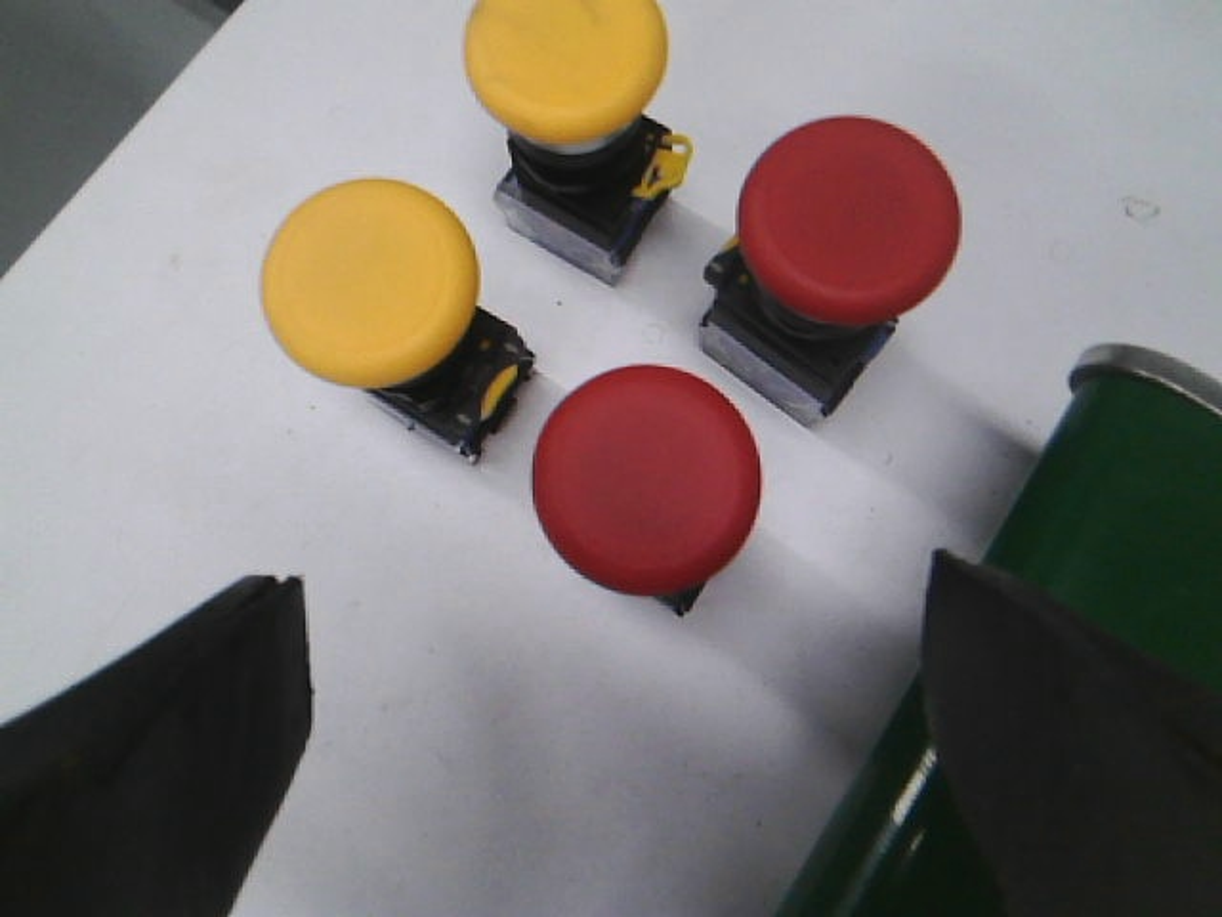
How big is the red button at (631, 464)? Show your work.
True span: about 3.8 cm
Edge pixels: (565, 398), (727, 560)
Span in pixels = sqrt((727 - 565)^2 + (560 - 398)^2) = 229 px
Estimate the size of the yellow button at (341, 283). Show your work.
True span: about 3.8 cm
Edge pixels: (262, 283), (478, 283)
Span in pixels = 478 - 262 = 216 px
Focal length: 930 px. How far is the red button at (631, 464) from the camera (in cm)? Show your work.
Depth = focal length * true span / span in pixels = 930 * 3.8 / 229 = 15.4 cm
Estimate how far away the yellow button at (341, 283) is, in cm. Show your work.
Depth = focal length * true span / span in pixels = 930 * 3.8 / 216 = 16.4 cm
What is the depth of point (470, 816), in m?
0.212
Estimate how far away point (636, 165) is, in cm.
20.6
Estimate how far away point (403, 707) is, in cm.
21.9
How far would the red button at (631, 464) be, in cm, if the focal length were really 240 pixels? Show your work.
Depth = focal length * true span / span in pixels = 240 * 3.8 / 229 = 4.0 cm
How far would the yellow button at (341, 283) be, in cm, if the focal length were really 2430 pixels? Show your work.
Depth = focal length * true span / span in pixels = 2430 * 3.8 / 216 = 42.8 cm
